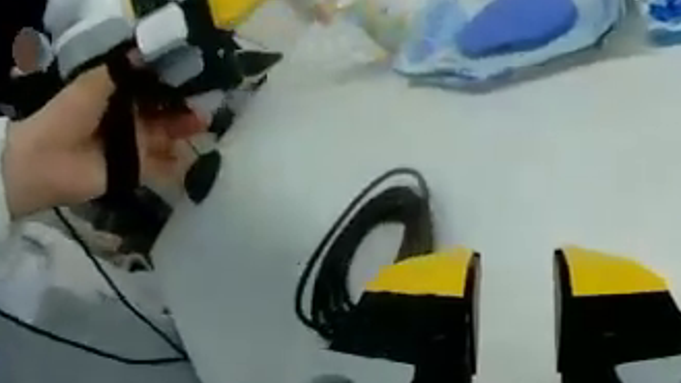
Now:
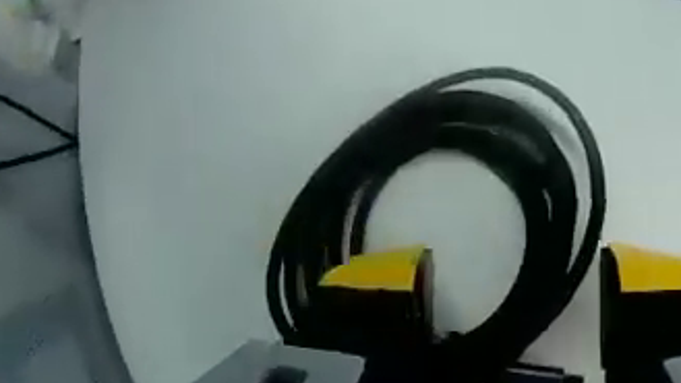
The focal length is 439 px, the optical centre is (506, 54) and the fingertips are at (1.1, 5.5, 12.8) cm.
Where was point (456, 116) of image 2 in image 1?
[377, 204]
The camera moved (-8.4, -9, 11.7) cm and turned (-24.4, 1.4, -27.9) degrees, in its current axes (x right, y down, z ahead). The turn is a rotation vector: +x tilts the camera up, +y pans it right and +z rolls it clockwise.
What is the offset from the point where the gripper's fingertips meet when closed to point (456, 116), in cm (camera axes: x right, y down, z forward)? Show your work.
In image 1: (377, 204)
Lens distortion: large, but it has little effect on this depth
With the camera's turn undone = (377, 204) rotated by (24.4, -1.4, 27.9) degrees = (358, -60)
Disparity in y = -60 - 116 = -176 px
Pixels from centre = -60 - 54 = -114 px
Depth = (focal length × move down - pixels from centre × move ahead) / disparity = (439 × (-9) - (-114) × 11.7) / (-176) = (-3951 - (-1333.8)) / (-176) = -2617.2 / (-176) = 14.9 cm
Right of the camera = (x - centre x) × depth / focal length = (456 - 506) × 14.9 / 439 = -1.7 cm
Down from the camera = (y - centre y) × depth / focal length = (116 - 54) × 14.9 / 439 = 2.1 cm
Offset = (right, down, depth) - fingertips = (-1.7, 2.1, 14.9) - (1.1, 5.5, 12.8) = (-2.8, -3.4, 2.1) cm
Between the fingers? no
